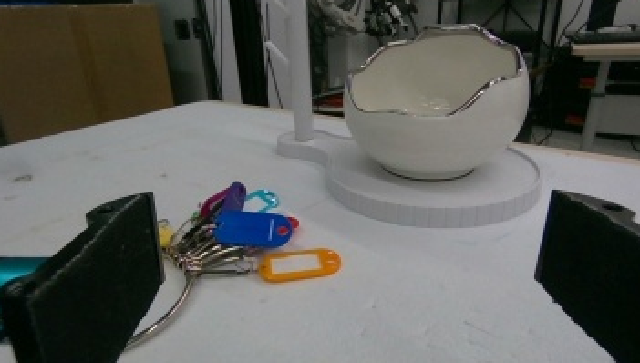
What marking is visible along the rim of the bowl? The bowl has a shiny silver edging along its jagged rim.
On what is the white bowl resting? The white bowl is resting on a round, light-coloured base on the table.
For this image, determine the depth of point (46,192). (Unit: metres) 0.355 meters.
am i right that point (110,261) is further from camera than the white peg post seen at (298,55) No.
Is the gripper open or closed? The gripper is open, with its two black fingers spread apart.
